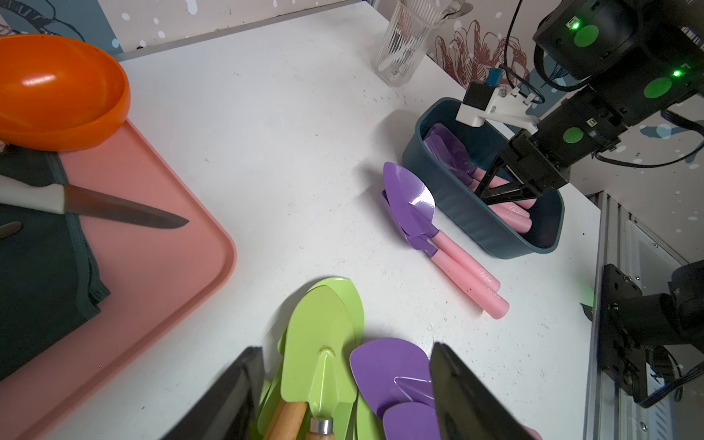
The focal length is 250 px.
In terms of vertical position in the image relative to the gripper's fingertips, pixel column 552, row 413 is further down.
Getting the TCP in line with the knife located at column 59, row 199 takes 25 cm to the left and 0 cm up.
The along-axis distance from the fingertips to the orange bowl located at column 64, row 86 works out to 20 cm.
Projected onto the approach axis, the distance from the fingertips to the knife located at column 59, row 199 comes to 13 cm.
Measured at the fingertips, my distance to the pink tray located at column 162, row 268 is 21 cm.
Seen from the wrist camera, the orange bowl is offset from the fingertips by 27 cm to the left.
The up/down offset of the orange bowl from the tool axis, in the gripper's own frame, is 8 cm up.
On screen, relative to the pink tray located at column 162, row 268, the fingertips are lower.
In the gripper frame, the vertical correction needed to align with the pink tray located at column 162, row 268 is 5 cm down.
